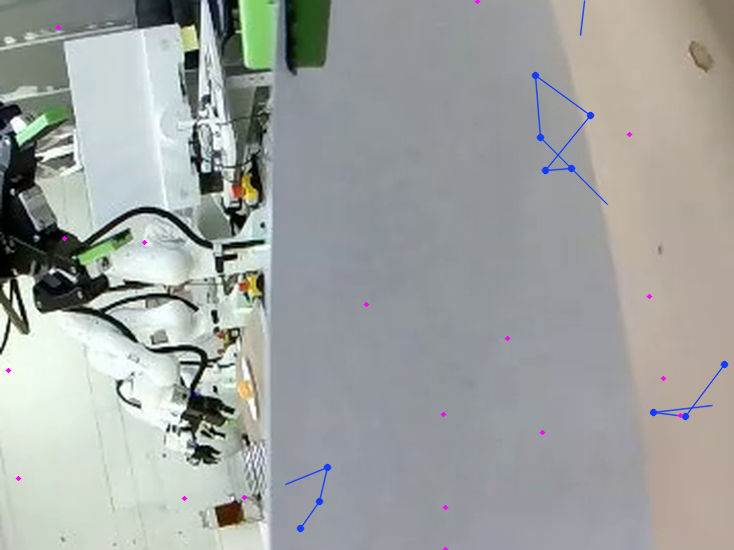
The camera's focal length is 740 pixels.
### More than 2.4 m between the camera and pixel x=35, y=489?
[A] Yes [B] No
A

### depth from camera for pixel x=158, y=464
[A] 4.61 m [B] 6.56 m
A

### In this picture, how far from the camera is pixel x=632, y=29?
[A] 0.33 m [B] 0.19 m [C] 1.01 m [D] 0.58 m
A

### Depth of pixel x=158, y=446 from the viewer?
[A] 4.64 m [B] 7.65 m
A

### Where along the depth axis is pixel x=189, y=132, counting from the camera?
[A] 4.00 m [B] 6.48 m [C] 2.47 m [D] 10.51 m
C

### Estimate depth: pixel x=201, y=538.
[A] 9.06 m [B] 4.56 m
B

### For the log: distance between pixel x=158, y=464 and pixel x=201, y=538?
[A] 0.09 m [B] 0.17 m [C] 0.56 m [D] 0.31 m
C

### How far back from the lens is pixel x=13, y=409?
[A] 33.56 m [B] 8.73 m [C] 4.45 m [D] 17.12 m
C

